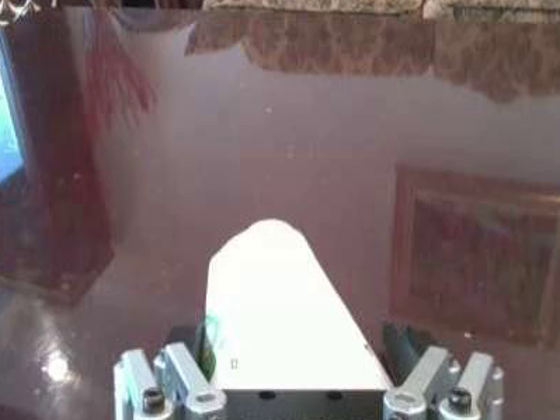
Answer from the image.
1. If you measured from the camera, how much farther would the surface at (222, 90) be than the surface at (525, 104)?
(A) 0.063 m (B) 0.044 m
A
2. distance camera the surface at (399, 96)
(A) 0.446 m (B) 0.894 m
A
3. The surface at (525, 104) and the surface at (77, 287): distance?
(A) 0.268 m (B) 0.388 m
B
4. Measure the surface at (399, 96) to the surface at (222, 90), straight line.
(A) 0.039 m (B) 0.065 m (C) 0.181 m (D) 0.109 m
C
